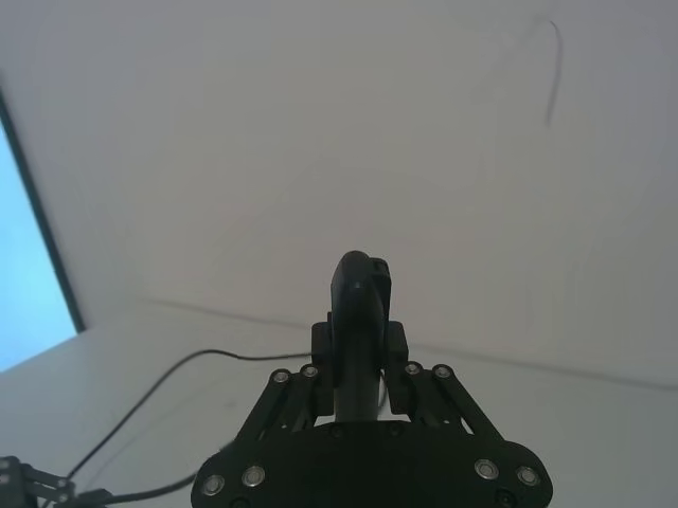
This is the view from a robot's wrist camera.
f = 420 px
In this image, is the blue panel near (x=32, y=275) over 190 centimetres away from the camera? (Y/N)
N
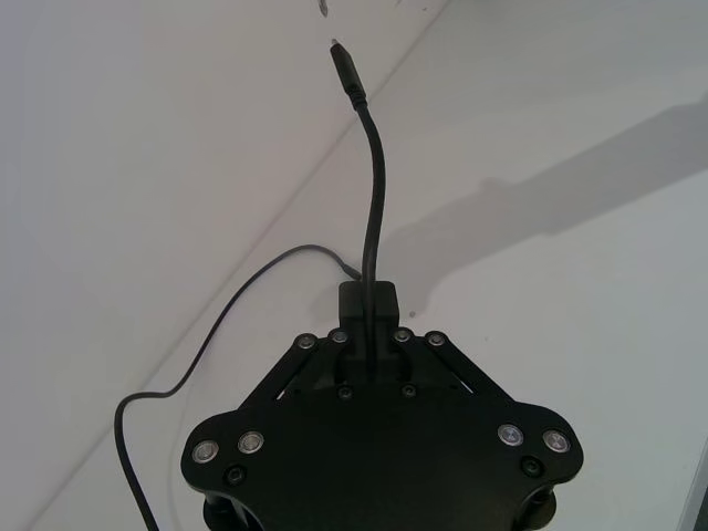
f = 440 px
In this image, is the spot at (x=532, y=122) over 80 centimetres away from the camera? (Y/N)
N
